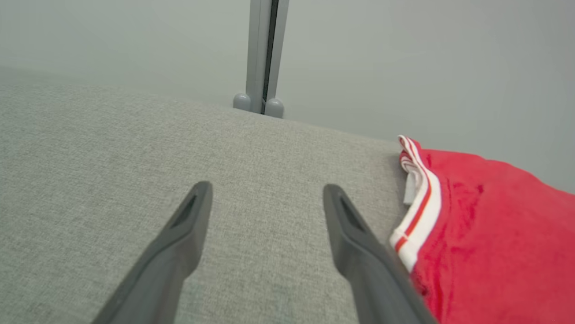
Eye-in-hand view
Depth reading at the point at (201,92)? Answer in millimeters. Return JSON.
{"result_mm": 606}
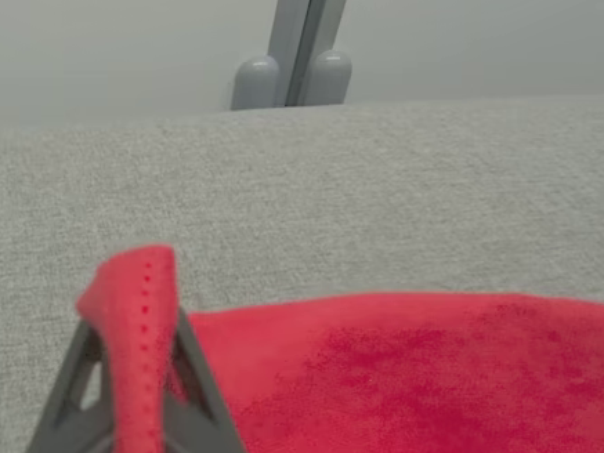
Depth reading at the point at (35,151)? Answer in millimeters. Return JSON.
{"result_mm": 256}
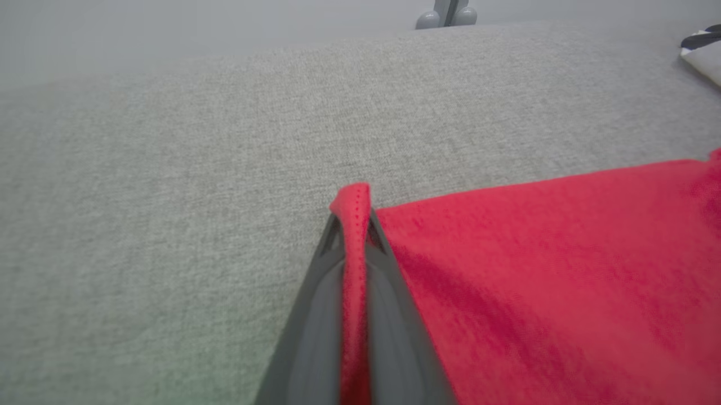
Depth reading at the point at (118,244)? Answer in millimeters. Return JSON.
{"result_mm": 94}
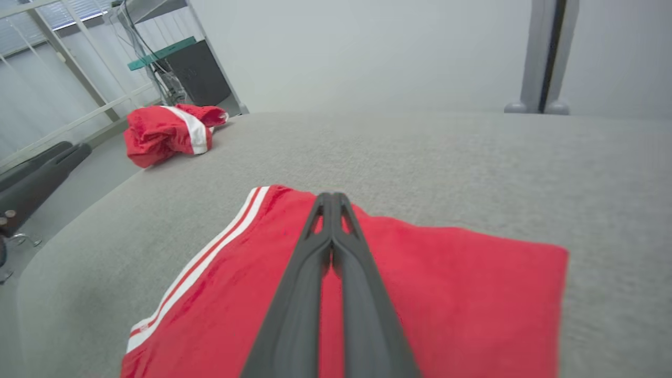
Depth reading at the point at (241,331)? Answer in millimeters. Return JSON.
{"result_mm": 139}
